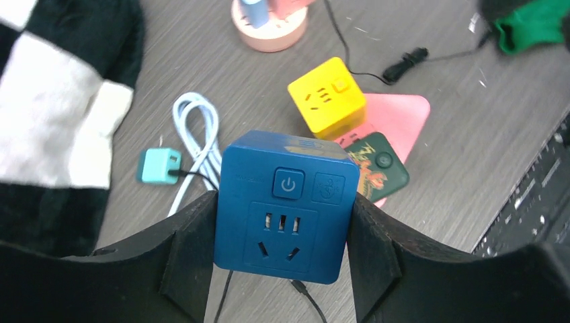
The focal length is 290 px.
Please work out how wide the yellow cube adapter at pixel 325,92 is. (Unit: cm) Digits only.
6
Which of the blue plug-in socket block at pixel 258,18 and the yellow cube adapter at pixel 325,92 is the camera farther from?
blue plug-in socket block
